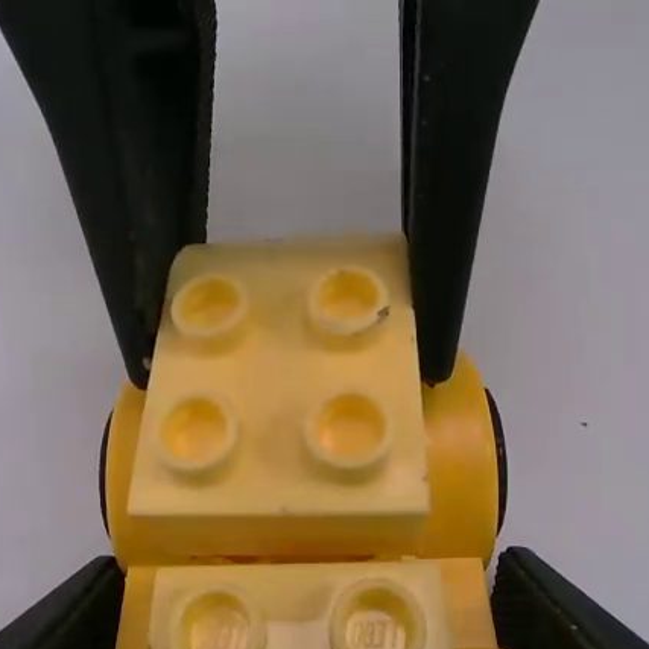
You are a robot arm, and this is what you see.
Expressed in the hand's own frame, the displacement to the yellow four-stud brick at [281, 479] is 0.3 cm left, 3.2 cm up and 1.5 cm back.
